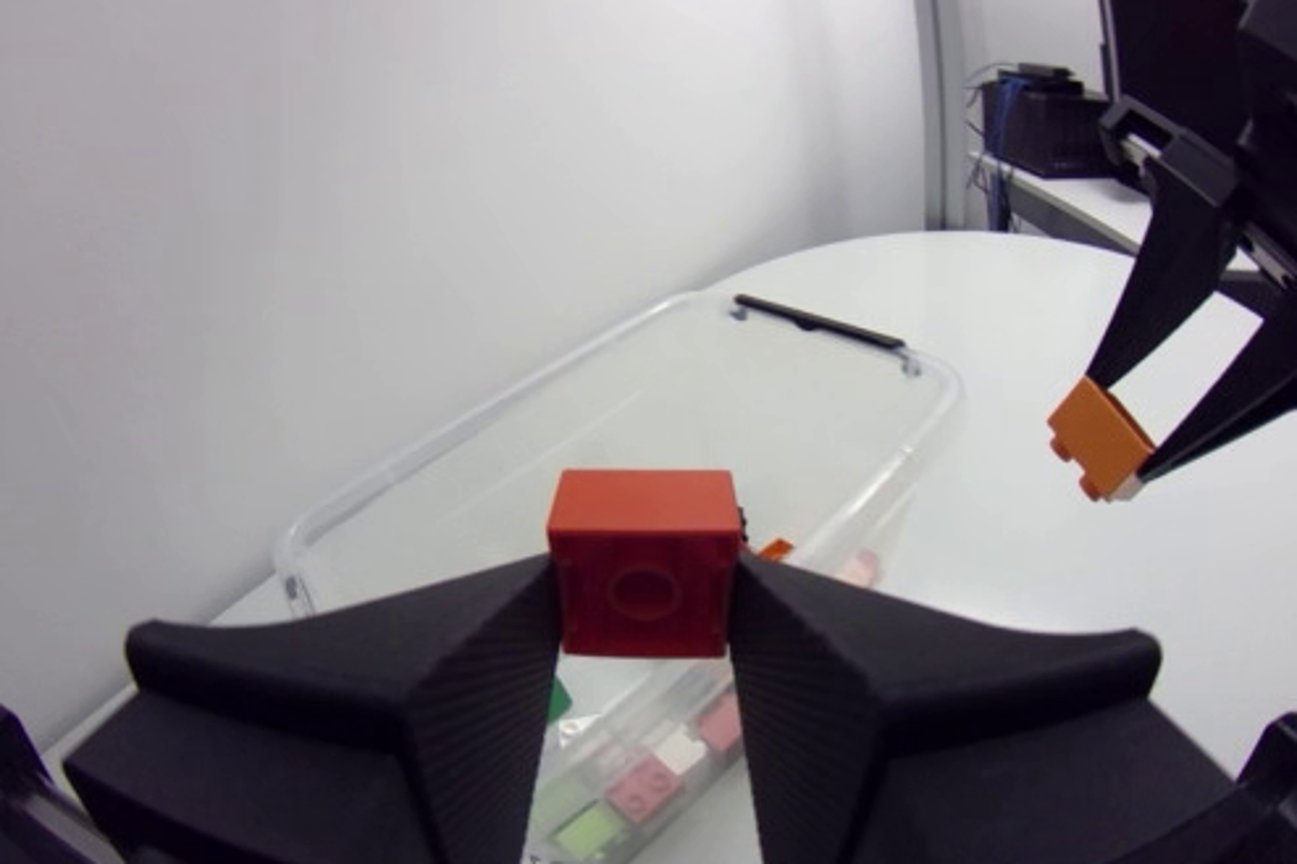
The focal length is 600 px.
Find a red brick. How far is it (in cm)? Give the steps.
Location: (644, 563)
Endpoints: (555, 563), (736, 563)
Apparent size = 736 - 555 = 181 px
True size ≈ 2.9 cm
Distance from the camera = focal length × true size / apparent size = 600 × 2.9 / 181 = 9.6 cm
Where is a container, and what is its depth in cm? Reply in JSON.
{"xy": [880, 397], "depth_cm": 27.8}
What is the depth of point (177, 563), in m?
0.407
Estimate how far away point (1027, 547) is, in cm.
35.1
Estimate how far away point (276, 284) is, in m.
0.427
